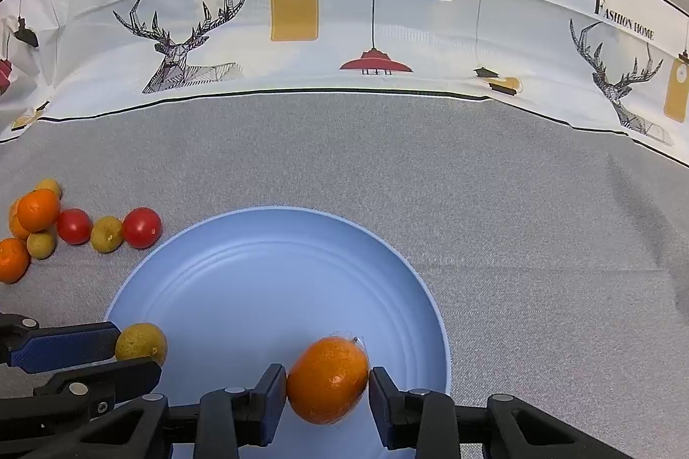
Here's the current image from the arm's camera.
**Suppose the orange @ <327, 381> and the small yellow fruit @ <42, 243> were shifted, keeping their distances from the camera, so it looked straight through both. Which would be at the back, the small yellow fruit @ <42, 243> or the orange @ <327, 381>?**
the small yellow fruit

**Which side of the orange @ <327, 381> is the inner side, facing the red fruit @ <143, 224>, in the image, left or right?**
left

**Going to the red fruit @ <143, 224> after the orange @ <327, 381>, would the gripper head right or left?**
left

**Which direction of camera yaw, left or right, would take the small yellow fruit @ <42, 243> farther from the middle of the image?**
right

